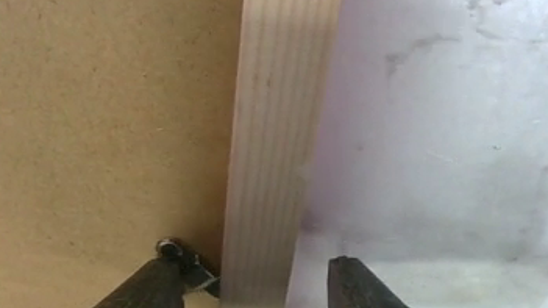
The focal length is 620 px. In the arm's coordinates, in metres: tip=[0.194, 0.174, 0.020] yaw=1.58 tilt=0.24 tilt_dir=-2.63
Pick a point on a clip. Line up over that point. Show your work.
Clip: pixel (186, 257)
Spot straight below the gripper: (255, 273)
Gap right in the image ≈ -0.017 m
Gap up in the image ≈ 0.003 m
Image right, in the arm's axes = (cos(yaw), sin(yaw)) = (cos(1.58), sin(1.58)) = (-0.009, 1.000)
Image up, in the arm's axes = (-sin(yaw), cos(yaw)) = (-1.000, -0.009)
Move = gap right * image right + gap up * image up = -0.017 * (-0.009, 1.000) + 0.003 * (-1.000, -0.009) = (-0.003, -0.017) m
New position = tip + move = (0.194, 0.174) + (-0.003, -0.017) = (0.191, 0.157) m
Distance to move = sqrt((-0.003)^2 + (-0.017)^2) = 0.017 m
Lined up before the move (within 0.02 m)? 0.017 < 0.02, so yes
